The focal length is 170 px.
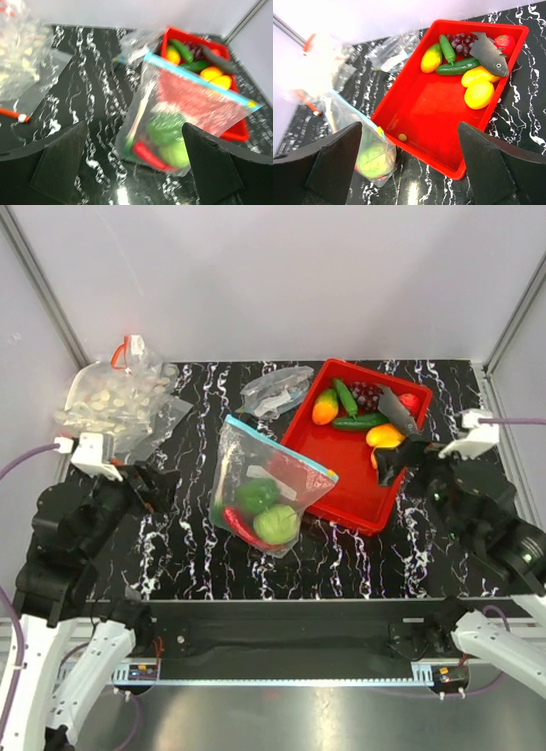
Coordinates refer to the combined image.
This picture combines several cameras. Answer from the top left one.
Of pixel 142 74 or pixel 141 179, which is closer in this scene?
pixel 142 74

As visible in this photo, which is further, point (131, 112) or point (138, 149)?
point (138, 149)

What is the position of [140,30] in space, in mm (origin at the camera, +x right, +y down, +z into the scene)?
(10, -256, 578)

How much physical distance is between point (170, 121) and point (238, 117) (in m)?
0.149

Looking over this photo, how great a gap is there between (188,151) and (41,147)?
9.9 cm

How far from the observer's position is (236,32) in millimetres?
893

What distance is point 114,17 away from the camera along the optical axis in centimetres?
66.1

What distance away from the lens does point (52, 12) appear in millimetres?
577

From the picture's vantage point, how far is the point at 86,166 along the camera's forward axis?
0.403 meters

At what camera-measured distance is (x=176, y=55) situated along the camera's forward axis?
62.4 cm

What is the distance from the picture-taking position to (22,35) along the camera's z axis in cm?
47.0

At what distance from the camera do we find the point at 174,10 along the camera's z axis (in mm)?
706

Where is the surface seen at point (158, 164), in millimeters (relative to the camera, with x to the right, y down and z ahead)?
(53, 147, 407)

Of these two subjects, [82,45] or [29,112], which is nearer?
[29,112]

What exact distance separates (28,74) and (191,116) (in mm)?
449

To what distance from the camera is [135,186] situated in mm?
411

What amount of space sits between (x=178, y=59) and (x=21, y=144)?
0.559m
